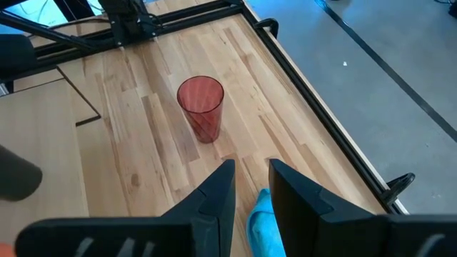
side shift to align with the light blue cloth @ x=262, y=231: Right by 4.4 cm.
sideways alignment to the reddish cup @ x=201, y=91: Left by 7.8 cm.
the light blue cloth @ x=262, y=231 range from camera: 43.0 cm.
the reddish cup @ x=201, y=91 offset from the gripper tips along pointing direction: 38.6 cm.
